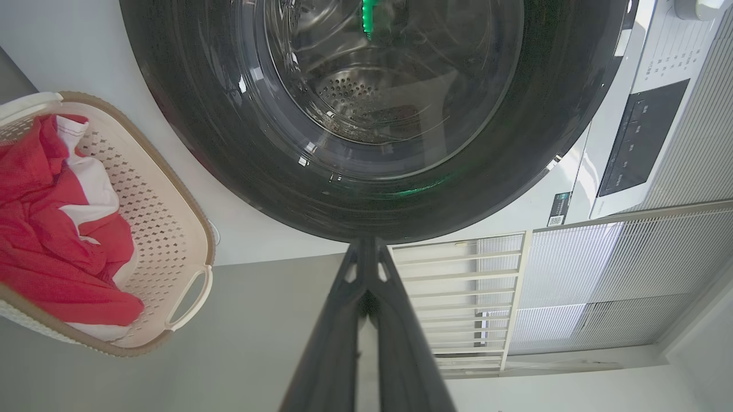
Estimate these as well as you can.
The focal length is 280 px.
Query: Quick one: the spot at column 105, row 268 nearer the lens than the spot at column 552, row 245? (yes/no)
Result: yes
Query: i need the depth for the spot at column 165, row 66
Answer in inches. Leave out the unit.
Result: 11.8
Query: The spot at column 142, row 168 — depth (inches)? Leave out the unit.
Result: 16.1
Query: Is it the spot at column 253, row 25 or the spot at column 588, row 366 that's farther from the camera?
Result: spot at column 588, row 366
